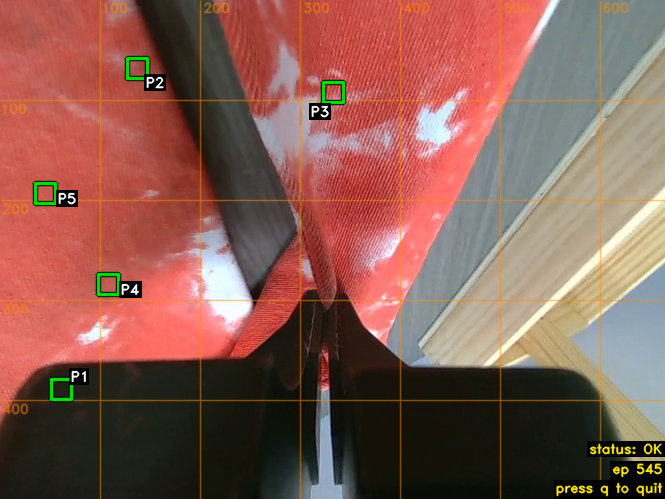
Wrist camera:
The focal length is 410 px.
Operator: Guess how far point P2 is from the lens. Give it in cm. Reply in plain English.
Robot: I'd say 9.7 cm.
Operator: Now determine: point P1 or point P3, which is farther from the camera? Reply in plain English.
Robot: That would be point P3.
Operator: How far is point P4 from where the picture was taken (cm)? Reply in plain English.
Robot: I'd estimate 13.8 cm.
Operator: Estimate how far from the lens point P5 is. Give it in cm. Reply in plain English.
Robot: About 10.7 cm.
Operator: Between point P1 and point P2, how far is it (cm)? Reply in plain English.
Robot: Roughly 8.7 cm.
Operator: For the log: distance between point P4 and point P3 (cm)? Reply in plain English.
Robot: Close to 10.0 cm.
